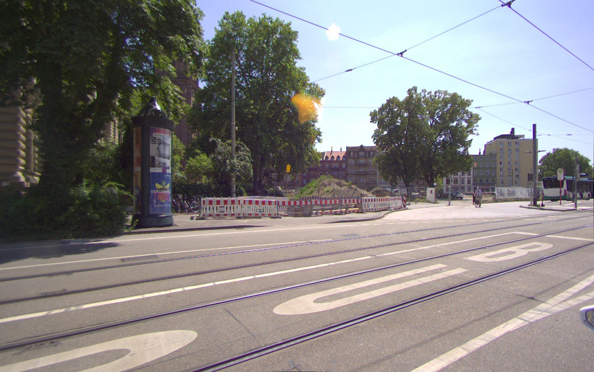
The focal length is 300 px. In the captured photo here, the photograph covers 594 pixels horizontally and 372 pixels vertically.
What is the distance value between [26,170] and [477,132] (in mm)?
67201

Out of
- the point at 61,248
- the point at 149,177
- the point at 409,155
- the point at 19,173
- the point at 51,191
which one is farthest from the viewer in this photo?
the point at 409,155

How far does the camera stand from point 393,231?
34.8ft

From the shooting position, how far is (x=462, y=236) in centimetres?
939

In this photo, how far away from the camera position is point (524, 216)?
16.5 m

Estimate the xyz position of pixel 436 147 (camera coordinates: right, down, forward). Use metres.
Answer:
(25.00, -7.10, 55.50)

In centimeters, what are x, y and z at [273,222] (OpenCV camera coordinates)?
(-123, 158, 1476)

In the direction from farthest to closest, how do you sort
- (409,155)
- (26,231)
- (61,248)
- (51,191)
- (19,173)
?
1. (409,155)
2. (19,173)
3. (51,191)
4. (26,231)
5. (61,248)

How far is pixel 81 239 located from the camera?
930 cm

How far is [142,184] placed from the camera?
12.3 meters

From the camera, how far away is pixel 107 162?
61.4 ft

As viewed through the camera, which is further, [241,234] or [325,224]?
[325,224]

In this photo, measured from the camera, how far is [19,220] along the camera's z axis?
9694 mm

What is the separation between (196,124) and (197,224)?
19353mm

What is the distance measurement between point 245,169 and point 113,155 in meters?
8.91

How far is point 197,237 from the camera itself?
9683 mm

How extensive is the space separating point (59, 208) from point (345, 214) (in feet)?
45.5

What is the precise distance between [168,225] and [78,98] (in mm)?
6082

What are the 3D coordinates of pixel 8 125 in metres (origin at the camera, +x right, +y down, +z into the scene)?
(-13.39, -2.78, 14.02)

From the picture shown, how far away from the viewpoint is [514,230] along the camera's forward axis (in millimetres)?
10892

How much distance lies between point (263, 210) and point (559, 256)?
54.1 feet

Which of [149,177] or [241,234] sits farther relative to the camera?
[149,177]

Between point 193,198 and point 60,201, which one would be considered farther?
point 193,198
